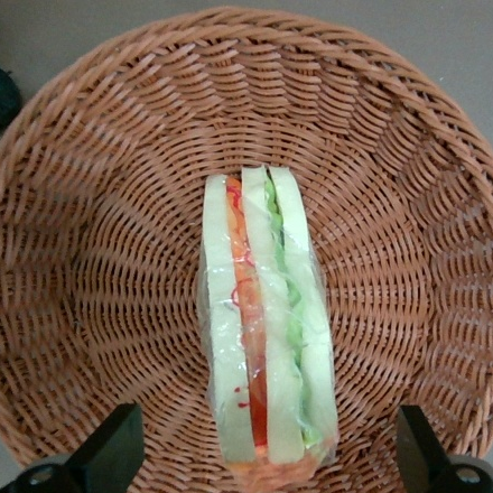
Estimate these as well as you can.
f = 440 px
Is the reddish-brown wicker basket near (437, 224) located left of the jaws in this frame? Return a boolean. false
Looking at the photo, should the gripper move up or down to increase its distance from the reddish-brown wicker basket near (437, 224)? down
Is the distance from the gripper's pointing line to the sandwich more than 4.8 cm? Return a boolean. false
